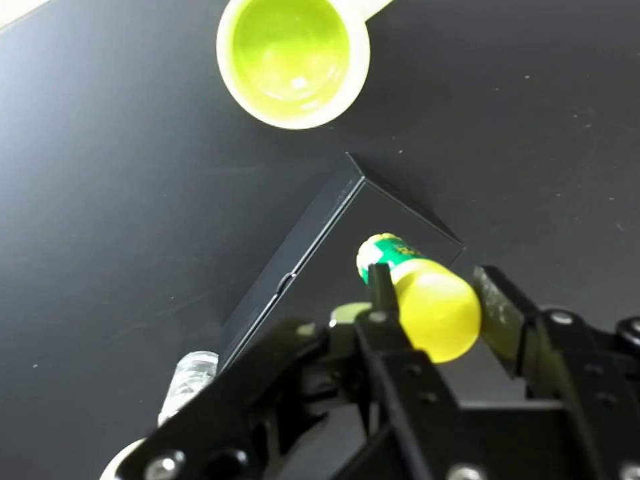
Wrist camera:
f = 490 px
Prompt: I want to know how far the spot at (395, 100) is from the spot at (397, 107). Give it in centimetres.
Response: 0.6

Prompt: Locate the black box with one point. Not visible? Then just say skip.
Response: (327, 276)

